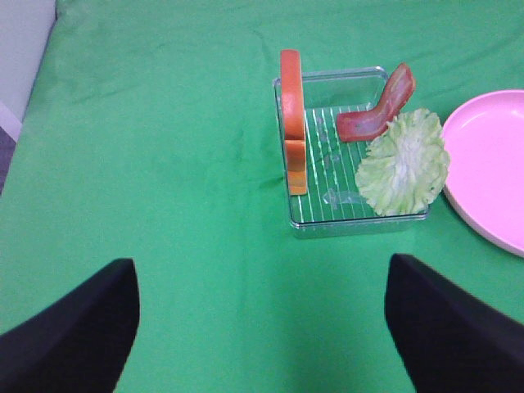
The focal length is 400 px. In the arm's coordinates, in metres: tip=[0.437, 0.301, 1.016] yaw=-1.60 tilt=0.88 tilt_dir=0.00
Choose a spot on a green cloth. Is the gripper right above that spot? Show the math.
Green cloth: at (148, 159)
Spot straight below the gripper: (261, 367)
Offset right in the picture ≈ -0.136 m
Offset up in the picture ≈ 0.221 m
Picture right, in the arm's axes = (cos(yaw), sin(yaw)) = (cos(-1.60), sin(-1.60)) = (-0.029, -1.000)
Picture up, in the arm's axes = (-sin(yaw), cos(yaw)) = (1.000, -0.029)
Move = offset right × picture right + offset up × picture up = -0.136 × (-0.029, -1.000) + 0.221 × (1.000, -0.029) = (0.225, 0.130) m
New position = tip + move = (0.437, 0.301) + (0.225, 0.130) = (0.662, 0.431) m
Distance to move = √(0.225² + 0.130²) = 0.260 m
Lined up (within 0.02 m)? 0.260 ≥ 0.02, so no
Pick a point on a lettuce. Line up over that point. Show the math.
Lettuce: at (401, 176)
Spot straight below the gripper: (261, 367)
Offset right in the picture ≈ 0.144 m
Offset up in the picture ≈ 0.178 m
Picture right, in the arm's axes = (cos(yaw), sin(yaw)) = (cos(-1.60), sin(-1.60)) = (-0.029, -1.000)
Picture up, in the arm's axes = (-sin(yaw), cos(yaw)) = (1.000, -0.029)
Move = offset right × picture right + offset up × picture up = 0.144 × (-0.029, -1.000) + 0.178 × (1.000, -0.029) = (0.174, -0.149) m
New position = tip + move = (0.437, 0.301) + (0.174, -0.149) = (0.611, 0.152) m
Distance to move = √(0.174² + (-0.149)²) = 0.229 m
Lined up to begin with (within 0.02 m)? 0.229 ≥ 0.02, so no
